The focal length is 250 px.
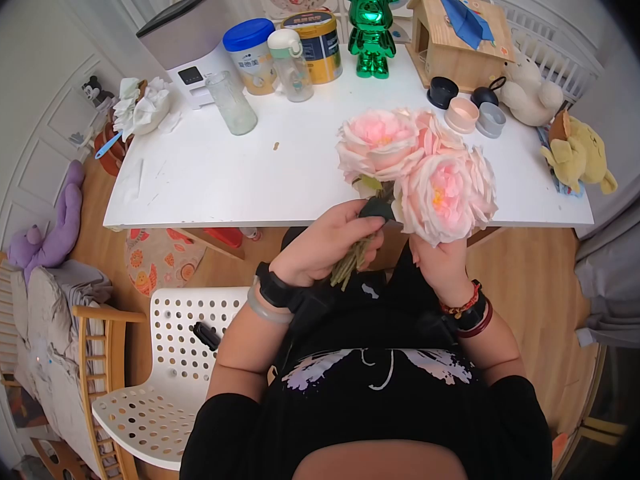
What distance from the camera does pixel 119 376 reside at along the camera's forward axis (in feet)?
2.915

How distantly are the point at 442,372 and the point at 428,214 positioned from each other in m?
0.186

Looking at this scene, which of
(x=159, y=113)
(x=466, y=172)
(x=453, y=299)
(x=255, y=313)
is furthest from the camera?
(x=159, y=113)

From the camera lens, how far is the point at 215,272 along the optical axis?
3.968 ft

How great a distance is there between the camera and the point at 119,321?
99.0cm

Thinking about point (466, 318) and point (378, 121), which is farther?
point (466, 318)

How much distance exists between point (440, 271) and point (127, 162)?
0.840m

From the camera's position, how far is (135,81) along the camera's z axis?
425 millimetres

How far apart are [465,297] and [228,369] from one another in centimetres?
33.3

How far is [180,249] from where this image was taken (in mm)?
1303

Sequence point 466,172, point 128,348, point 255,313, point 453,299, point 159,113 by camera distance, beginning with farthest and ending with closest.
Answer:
point 128,348
point 159,113
point 255,313
point 453,299
point 466,172

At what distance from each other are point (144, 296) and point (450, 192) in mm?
1678

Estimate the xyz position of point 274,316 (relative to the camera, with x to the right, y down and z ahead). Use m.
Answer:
(-0.056, 0.097, 0.297)

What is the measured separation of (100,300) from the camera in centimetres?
95.4

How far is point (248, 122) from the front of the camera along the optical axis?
19.57 inches

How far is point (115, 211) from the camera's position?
1.722ft

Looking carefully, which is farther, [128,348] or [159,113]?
[128,348]

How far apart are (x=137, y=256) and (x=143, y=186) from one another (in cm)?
114.3

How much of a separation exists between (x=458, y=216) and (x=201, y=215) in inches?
18.45

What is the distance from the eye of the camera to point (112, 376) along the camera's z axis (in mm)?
823

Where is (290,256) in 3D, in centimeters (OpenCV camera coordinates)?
(-3.4, 1.9, 27.6)

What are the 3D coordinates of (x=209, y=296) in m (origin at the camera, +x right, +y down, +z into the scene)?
(-0.367, 0.190, 0.751)

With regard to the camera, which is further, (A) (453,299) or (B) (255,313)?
(B) (255,313)
